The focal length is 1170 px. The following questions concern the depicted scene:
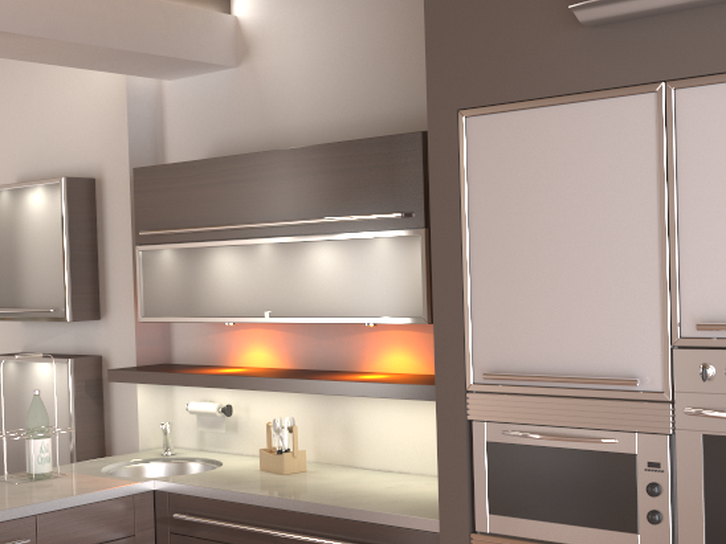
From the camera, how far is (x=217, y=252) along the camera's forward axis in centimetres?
424

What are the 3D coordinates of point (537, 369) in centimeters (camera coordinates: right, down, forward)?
(45, 26, 307)

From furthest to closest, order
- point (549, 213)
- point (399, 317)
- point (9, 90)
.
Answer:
point (9, 90)
point (399, 317)
point (549, 213)

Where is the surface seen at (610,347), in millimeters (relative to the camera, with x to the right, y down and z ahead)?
(614, 188, 2932)

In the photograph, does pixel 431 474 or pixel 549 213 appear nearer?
pixel 549 213

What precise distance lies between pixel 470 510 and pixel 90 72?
2703 millimetres

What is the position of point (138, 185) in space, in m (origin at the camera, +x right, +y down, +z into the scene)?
(-0.86, -0.33, 4.51)

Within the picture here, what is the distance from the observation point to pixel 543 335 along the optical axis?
3054 mm

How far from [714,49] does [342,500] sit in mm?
1757

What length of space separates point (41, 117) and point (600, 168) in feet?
9.96

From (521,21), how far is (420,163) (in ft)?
2.27

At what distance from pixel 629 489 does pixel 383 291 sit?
3.76ft

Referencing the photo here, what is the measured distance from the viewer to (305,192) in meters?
3.96

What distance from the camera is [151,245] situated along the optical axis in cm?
447

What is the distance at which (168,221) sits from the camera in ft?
14.4

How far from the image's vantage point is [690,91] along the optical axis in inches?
110

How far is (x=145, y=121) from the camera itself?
16.0ft

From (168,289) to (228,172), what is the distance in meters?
0.54

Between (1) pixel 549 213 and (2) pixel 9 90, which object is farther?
(2) pixel 9 90

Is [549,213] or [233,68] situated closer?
[549,213]

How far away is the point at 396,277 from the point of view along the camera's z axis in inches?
147

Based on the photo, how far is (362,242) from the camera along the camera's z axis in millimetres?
3808

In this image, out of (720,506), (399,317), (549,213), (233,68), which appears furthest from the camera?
(233,68)
